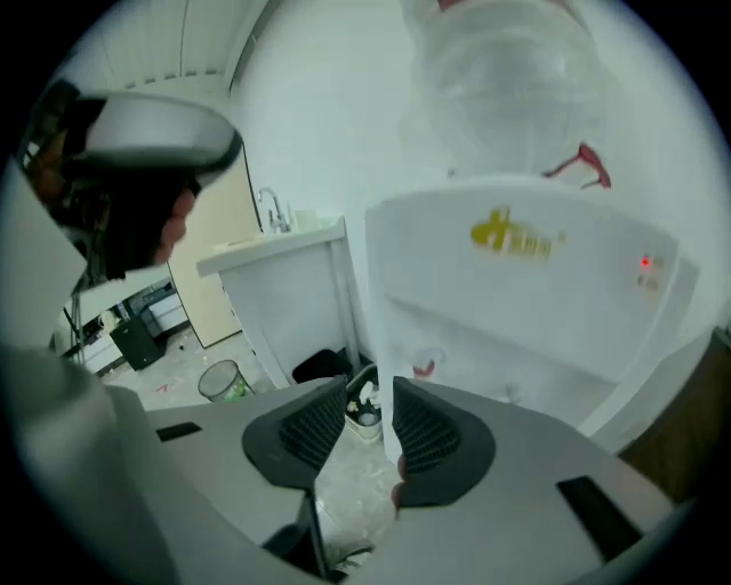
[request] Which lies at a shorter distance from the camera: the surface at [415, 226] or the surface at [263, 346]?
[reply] The surface at [415, 226]
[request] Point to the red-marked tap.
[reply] [427, 368]
